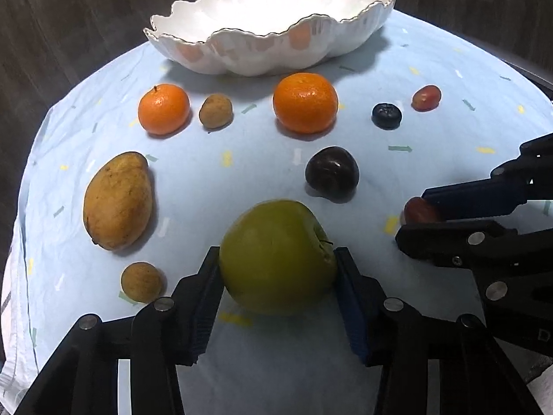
The estimated width of the green apple is 4 centimetres.
Checking the green apple against the small brown fruit at (216, 111), the farther from the camera turns out to be the small brown fruit.
The camera's distance to the white scalloped bowl comes out to 17 centimetres.
